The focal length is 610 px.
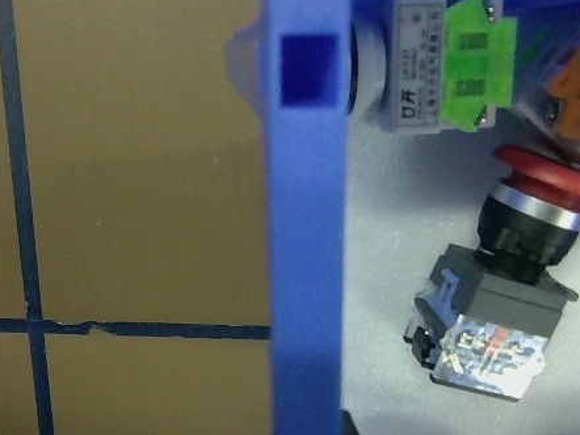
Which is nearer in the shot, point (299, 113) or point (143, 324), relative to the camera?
point (299, 113)

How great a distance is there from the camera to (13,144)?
352 millimetres

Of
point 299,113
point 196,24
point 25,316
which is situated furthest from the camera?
point 25,316

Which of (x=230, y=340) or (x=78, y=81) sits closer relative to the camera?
(x=78, y=81)

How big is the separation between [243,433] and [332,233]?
35.2cm

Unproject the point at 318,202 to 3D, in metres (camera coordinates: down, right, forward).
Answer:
(-0.002, 0.004, 0.089)

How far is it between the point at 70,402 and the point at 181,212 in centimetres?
15.5

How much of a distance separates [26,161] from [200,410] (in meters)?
0.195

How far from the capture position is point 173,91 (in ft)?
1.134

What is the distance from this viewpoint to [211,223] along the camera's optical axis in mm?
368

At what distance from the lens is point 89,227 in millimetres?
367

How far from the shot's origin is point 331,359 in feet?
0.317

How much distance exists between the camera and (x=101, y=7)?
33.2 centimetres

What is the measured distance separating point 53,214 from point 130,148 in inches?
2.52

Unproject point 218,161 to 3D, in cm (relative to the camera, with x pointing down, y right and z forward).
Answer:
(-3.3, -4.2, 35.8)

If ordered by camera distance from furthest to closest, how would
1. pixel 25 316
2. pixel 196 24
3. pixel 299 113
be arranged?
pixel 25 316, pixel 196 24, pixel 299 113

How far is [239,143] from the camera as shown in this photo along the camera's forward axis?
35.5cm

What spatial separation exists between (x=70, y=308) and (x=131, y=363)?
54 mm

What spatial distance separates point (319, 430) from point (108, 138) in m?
0.287

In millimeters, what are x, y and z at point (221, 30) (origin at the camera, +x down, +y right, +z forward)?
(-104, -38, 337)

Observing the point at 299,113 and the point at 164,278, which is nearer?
the point at 299,113

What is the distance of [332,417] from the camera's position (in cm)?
10.0

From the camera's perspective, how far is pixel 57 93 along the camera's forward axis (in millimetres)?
344
